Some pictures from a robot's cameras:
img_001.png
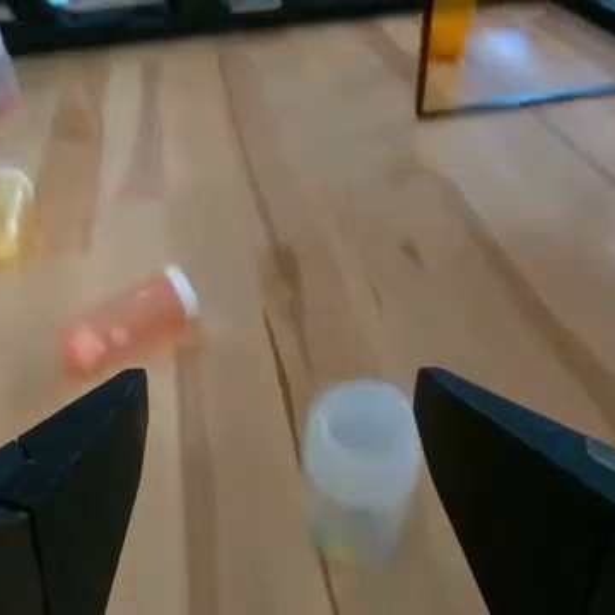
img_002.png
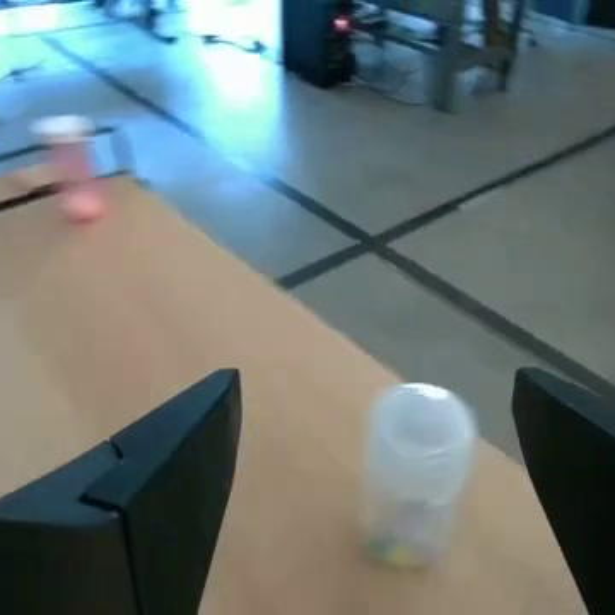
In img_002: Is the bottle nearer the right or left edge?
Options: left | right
right
